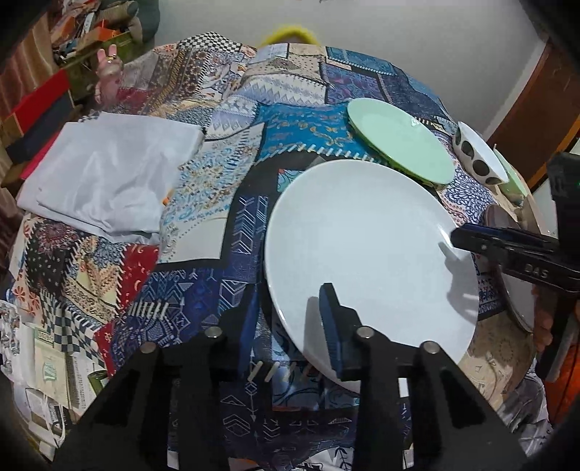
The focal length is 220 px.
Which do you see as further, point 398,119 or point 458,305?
point 398,119

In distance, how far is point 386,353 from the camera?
0.218ft

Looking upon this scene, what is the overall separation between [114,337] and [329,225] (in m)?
0.21

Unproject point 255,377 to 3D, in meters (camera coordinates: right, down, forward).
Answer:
(-0.021, 0.085, 0.111)

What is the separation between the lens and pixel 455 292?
152mm

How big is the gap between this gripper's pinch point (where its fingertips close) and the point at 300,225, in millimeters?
46

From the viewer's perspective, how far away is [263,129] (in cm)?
30.2

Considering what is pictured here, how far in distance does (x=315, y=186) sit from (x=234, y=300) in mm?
101

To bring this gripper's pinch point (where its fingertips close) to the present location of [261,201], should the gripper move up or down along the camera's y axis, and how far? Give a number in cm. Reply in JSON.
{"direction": "up", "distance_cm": 6.1}

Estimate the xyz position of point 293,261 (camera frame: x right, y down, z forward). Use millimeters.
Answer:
(2, 17, 135)

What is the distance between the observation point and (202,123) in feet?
1.30

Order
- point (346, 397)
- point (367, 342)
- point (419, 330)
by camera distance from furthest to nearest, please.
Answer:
point (419, 330) > point (346, 397) > point (367, 342)

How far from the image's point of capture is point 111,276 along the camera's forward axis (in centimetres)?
23.2

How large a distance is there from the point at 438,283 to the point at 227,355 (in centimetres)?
17.5

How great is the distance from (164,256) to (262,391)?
12.7cm

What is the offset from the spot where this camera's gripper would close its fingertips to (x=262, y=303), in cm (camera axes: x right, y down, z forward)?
(-1.7, 0.9, 0.5)

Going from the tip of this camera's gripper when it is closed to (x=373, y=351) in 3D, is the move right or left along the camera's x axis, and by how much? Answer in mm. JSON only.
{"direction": "right", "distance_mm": 30}

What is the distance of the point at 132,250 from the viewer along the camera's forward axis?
23.9 cm

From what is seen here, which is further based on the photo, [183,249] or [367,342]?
[183,249]

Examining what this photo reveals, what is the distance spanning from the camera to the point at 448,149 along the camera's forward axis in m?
0.30

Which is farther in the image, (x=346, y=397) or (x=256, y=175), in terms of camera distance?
(x=256, y=175)

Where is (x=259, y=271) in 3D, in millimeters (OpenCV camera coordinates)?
(-22, 25, 149)

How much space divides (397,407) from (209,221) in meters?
0.17

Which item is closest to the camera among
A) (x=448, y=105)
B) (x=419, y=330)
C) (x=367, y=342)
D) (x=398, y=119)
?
(x=367, y=342)

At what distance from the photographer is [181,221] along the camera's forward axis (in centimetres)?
18.9

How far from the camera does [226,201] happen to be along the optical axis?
0.601 feet

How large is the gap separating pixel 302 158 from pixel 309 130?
0.05 meters
